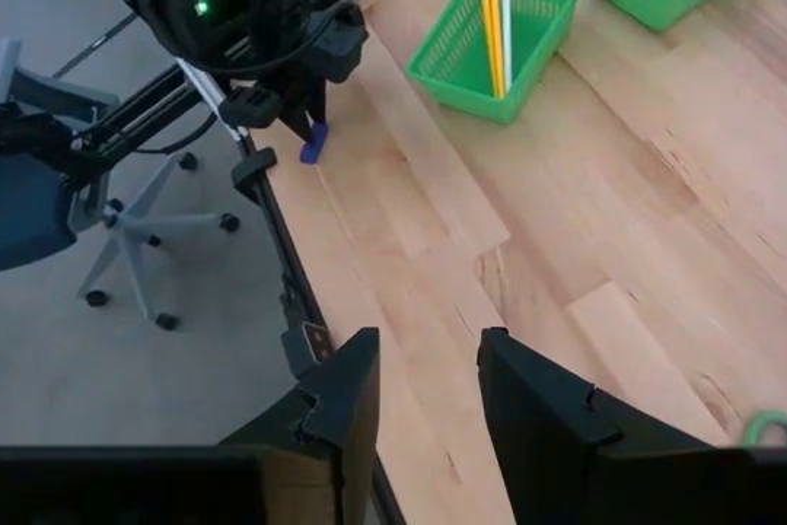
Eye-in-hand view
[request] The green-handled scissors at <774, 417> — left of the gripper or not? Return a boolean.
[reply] false
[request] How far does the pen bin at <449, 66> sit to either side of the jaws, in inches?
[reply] Maybe 2.0 in to the right.
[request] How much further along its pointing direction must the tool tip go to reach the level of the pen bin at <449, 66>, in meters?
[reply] 0.440 m more.
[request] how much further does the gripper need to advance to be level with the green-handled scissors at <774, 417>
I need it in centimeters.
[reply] The green-handled scissors at <774, 417>: 16.5 cm.
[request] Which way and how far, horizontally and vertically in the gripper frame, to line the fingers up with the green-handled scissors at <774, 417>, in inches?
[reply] Shift 9.8 in to the right and 6.0 in down.
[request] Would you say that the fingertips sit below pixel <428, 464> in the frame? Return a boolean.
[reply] False.
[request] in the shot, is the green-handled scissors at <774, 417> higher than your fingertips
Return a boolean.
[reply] False.
